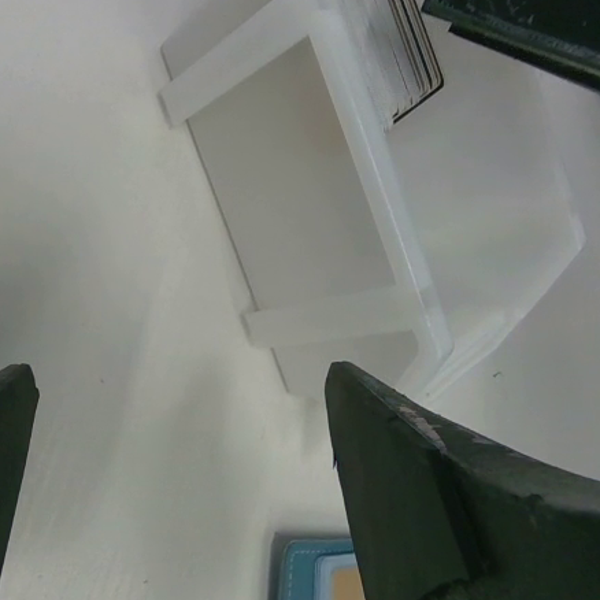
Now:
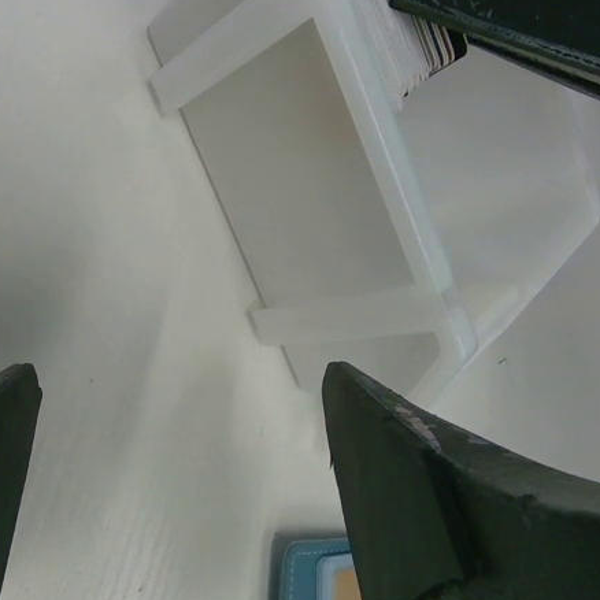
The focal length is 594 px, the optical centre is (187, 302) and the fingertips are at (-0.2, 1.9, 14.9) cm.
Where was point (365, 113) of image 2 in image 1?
[355, 128]
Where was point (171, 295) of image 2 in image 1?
[168, 299]
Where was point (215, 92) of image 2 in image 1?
[220, 105]
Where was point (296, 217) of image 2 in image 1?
[292, 225]
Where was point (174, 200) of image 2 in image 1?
[178, 208]
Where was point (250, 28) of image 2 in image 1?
[254, 46]
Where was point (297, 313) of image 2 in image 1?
[289, 315]
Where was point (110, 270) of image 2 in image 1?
[115, 274]
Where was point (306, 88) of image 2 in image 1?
[304, 103]
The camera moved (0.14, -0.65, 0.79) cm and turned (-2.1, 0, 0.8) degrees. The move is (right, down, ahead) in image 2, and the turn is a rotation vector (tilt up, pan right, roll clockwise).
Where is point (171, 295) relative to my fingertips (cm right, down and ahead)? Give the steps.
In image 1: (168, 299)
Lens distortion: small
Corrected for the turn = (168, 299) rotated by (2.1, 0, -0.8) degrees = (168, 277)
Disparity in y = 277 − 295 = -18 px
Pixels from centre = 277 − 302 = -25 px
Depth = (focal length × move down − pixels from centre × move ahead) / disparity = (594 × (-0.65) − (-25) × 0.79) / (-18) = (-386.1 − (-19.75)) / (-18) = -366.35 / (-18) = 20.4 cm
Right of the camera = (x − centre x) × depth / focal length = (171 − 187) × 20.4 / 594 = -0.5 cm
Down from the camera = (y − centre y) × depth / focal length = (295 − 302) × 20.4 / 594 = -0.2 cm
From the fingertips = (right, down, depth) − fingertips = (-0.5, -0.2, 20.4) − (-0.2, 1.9, 14.9) = (-0.3, -2.1, 5.5) cm
Between the fingers? no
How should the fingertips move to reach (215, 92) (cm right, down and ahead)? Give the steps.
In image 1: (220, 105)
Lens distortion: small, but the parallax is too slight for a reliable depth
Depth ≈ 19.2 cm
Right of the camera = (x − centre x) × depth / focal length = (215 − 187) × 19.2 / 594 = 0.9 cm
Down from the camera = (y − centre y) × depth / focal length = (92 − 302) × 19.2 / 594 = -6.8 cm
From the fingertips = (right, down, depth) − fingertips = (0.9, -6.8, 19.2) − (-0.2, 1.9, 14.9) = (1.1, -8.7, 4.3) cm
Between the fingers? no
